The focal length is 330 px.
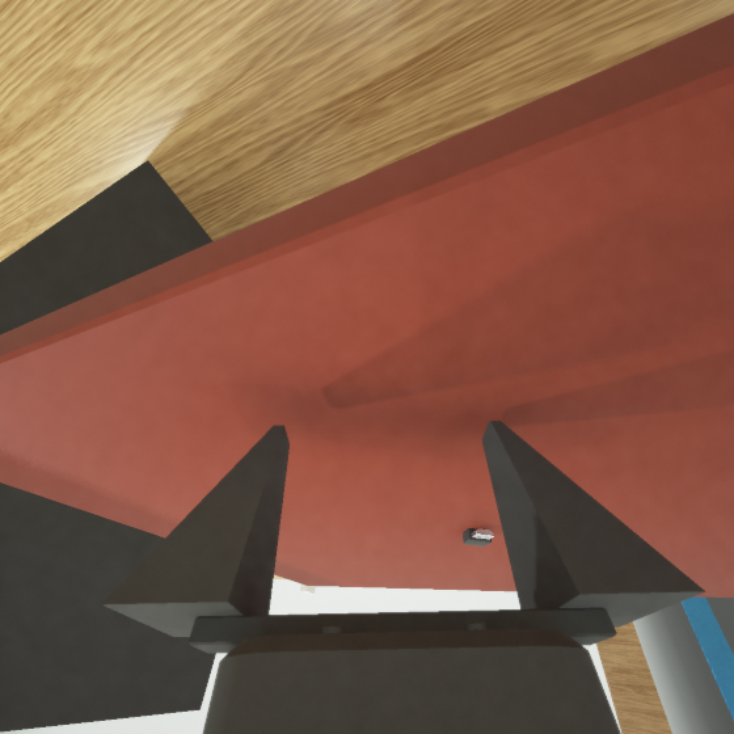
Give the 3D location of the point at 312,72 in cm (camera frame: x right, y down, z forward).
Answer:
(-8.9, -48.4, 54.4)

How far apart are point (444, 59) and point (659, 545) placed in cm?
68.4

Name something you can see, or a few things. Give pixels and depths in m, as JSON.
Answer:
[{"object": "plug", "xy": [477, 536], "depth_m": 0.252}]

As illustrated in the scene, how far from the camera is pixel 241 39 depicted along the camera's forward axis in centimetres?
52.1

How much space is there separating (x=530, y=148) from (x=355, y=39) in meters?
0.64

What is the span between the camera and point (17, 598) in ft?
1.24

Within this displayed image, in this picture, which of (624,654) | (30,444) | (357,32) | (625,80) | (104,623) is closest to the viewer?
(625,80)

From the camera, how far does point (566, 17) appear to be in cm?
47.7

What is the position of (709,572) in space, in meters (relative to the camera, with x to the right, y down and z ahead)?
(0.317, 0.189, 0.306)

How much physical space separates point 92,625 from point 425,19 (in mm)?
963

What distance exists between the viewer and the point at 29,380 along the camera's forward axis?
5.76 inches

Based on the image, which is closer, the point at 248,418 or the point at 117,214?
the point at 248,418

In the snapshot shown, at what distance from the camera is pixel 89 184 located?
71.0 cm

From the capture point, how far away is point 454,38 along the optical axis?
50.2 cm

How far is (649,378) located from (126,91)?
0.85 metres

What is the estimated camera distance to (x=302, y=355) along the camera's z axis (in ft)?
0.39

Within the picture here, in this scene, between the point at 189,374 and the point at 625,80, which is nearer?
the point at 625,80

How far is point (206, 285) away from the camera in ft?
0.33
